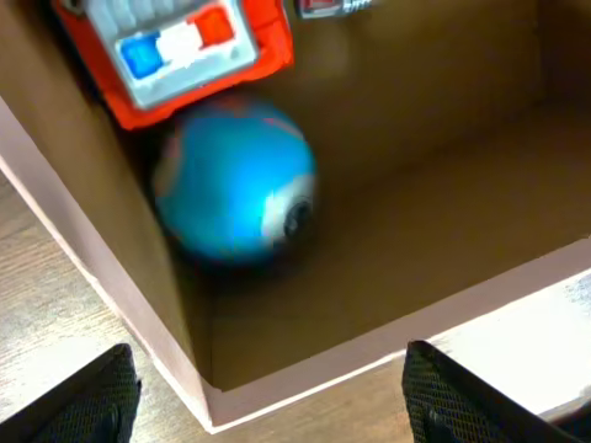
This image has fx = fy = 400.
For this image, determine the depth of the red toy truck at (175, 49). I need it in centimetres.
The camera is 8.4 centimetres from the red toy truck at (175, 49).
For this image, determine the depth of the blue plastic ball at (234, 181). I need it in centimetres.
The camera is 13.1 centimetres from the blue plastic ball at (234, 181).
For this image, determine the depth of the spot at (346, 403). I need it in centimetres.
The camera is 26.8 centimetres from the spot at (346, 403).
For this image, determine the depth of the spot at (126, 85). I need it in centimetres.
The camera is 8.8 centimetres from the spot at (126, 85).
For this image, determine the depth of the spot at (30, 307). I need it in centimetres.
The camera is 19.4 centimetres from the spot at (30, 307).
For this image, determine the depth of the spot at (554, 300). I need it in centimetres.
The camera is 26.5 centimetres from the spot at (554, 300).
